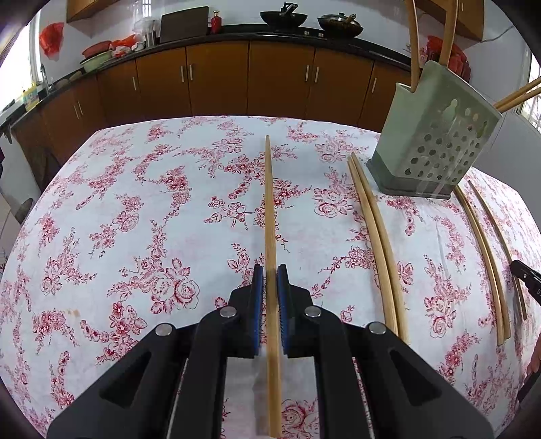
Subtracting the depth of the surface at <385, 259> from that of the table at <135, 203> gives 2 centimeters.
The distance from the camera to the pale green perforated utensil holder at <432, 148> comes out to 15 centimeters.
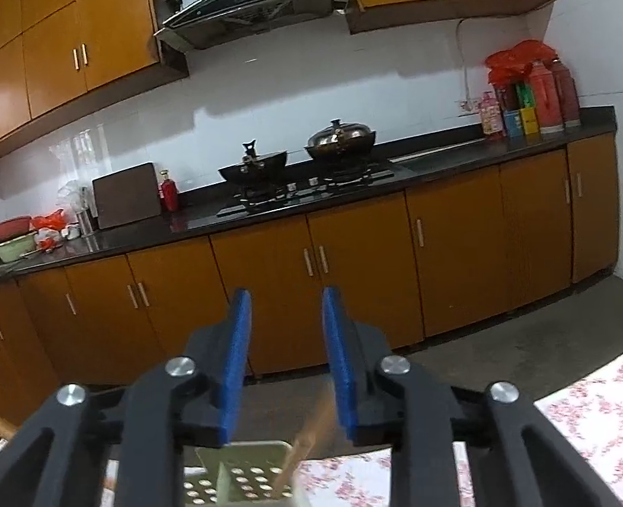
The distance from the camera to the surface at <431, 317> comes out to 148 centimeters.
